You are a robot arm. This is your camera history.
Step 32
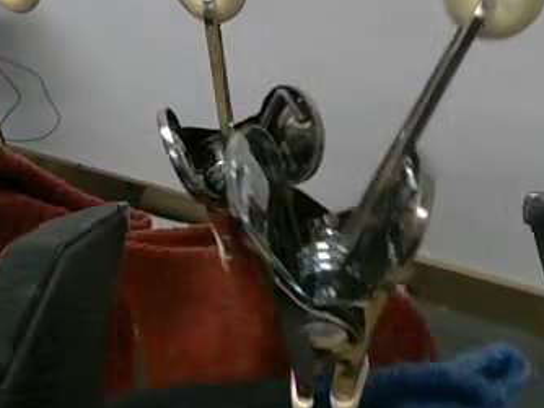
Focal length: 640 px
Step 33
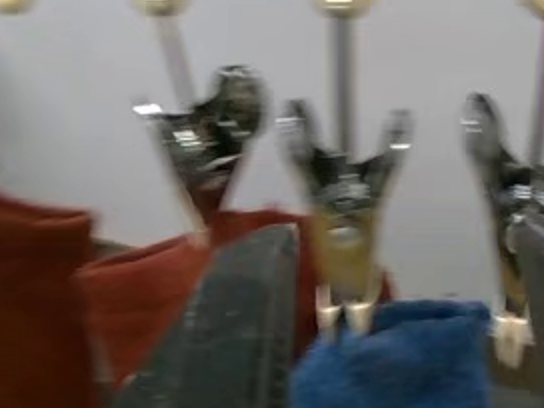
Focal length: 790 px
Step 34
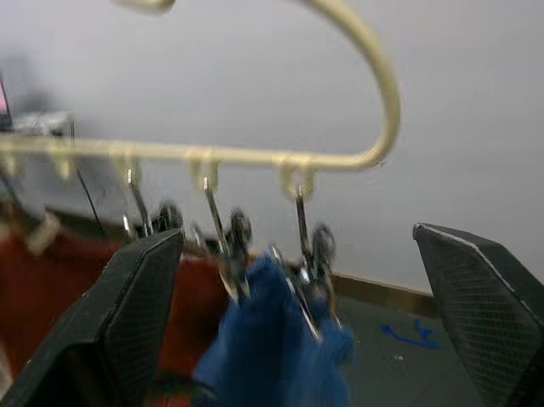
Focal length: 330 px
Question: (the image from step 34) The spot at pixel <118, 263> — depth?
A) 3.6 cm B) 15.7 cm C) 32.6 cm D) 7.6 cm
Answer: D)

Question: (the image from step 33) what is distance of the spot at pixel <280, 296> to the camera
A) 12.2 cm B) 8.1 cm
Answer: B)

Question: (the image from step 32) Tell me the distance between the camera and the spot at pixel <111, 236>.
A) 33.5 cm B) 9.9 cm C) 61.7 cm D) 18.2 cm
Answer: B)

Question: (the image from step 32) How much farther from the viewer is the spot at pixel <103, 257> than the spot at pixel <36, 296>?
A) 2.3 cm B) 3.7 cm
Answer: A)

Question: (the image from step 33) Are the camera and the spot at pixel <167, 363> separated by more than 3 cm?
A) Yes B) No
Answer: A)

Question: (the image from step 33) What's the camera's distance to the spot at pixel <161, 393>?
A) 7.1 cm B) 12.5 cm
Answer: A)

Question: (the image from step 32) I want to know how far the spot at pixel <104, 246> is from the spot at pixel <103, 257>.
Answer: 0.2 cm.

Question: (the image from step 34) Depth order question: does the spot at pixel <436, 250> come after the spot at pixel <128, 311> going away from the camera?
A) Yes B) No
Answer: A)

